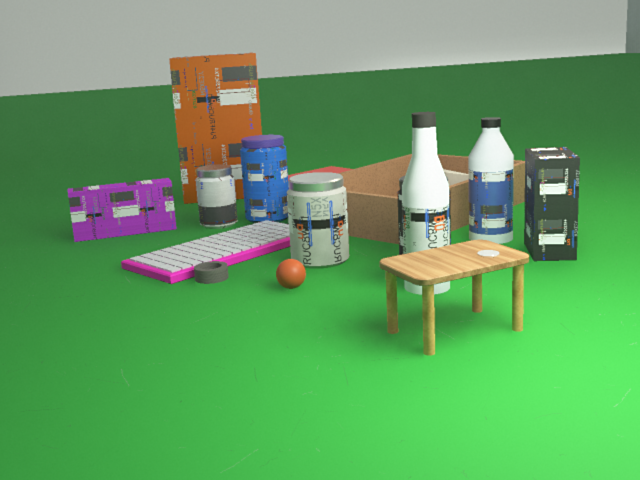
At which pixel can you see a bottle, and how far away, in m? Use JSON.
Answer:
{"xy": [425, 196], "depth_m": 0.995}

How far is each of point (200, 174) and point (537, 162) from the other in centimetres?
60.2

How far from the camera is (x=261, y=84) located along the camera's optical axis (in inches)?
201.42

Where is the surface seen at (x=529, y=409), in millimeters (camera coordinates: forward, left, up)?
(715, -189, -153)

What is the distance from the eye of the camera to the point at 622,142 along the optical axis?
2.111 meters

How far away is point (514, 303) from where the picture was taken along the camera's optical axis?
886 millimetres

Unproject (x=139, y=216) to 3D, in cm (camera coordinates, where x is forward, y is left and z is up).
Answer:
(142.1, 32.4, 4.2)

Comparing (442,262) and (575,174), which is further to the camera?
(575,174)

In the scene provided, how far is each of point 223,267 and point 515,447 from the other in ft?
1.901

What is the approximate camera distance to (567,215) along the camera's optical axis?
111.9 centimetres

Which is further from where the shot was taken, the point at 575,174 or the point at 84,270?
the point at 84,270

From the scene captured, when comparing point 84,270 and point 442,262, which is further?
point 84,270

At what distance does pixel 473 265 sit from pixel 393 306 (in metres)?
0.106

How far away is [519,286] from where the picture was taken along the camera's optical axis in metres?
0.878

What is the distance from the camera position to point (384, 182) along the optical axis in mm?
1585

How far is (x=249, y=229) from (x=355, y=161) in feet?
2.498

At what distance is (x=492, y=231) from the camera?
4.049 feet

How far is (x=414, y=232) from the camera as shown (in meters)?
1.012
